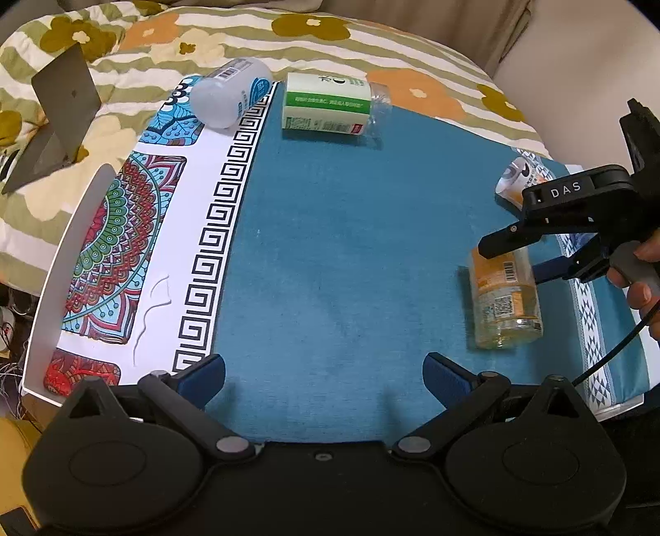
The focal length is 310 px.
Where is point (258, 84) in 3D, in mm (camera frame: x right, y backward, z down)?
(-67, -259, -206)

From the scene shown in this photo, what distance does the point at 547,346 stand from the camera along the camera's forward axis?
257 millimetres

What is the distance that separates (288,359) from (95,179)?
21.5 centimetres

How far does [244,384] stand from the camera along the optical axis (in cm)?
19.6

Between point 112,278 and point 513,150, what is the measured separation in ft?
1.788

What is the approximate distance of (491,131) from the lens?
0.694 m

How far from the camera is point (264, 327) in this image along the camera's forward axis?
21.4cm

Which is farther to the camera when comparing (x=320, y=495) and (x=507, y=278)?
(x=507, y=278)

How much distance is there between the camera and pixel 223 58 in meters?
0.645

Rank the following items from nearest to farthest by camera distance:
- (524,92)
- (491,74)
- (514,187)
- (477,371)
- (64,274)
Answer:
(64,274), (477,371), (514,187), (524,92), (491,74)

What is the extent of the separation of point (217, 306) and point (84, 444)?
169 millimetres

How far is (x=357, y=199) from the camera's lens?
275 millimetres

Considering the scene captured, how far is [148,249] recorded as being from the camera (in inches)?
8.56

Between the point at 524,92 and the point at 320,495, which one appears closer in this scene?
the point at 320,495

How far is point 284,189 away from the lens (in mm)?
263

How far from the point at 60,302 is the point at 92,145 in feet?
1.651

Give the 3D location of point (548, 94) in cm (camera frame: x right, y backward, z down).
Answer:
(87.0, -77.4, -74.5)

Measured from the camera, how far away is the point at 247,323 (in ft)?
0.699

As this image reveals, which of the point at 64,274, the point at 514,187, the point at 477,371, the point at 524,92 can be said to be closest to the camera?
the point at 64,274

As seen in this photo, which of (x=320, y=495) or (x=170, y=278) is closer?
(x=320, y=495)

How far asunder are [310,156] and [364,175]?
0.185 ft

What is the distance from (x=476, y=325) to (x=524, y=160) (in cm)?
21.5

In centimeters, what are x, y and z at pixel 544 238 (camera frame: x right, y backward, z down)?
(28.4, -31.9, -6.3)
